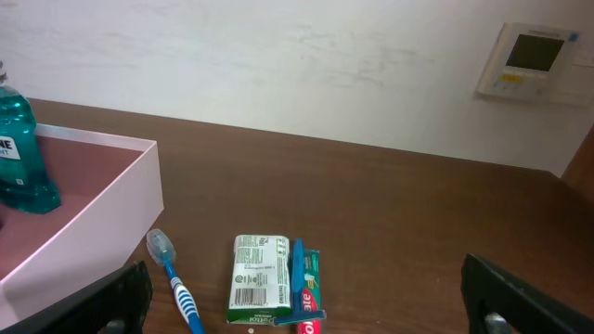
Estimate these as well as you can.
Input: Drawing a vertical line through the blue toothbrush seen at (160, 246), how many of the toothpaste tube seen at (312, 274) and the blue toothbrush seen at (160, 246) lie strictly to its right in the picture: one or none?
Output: One
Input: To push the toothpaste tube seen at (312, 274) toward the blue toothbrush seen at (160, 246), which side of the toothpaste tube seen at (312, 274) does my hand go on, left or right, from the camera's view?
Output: Right
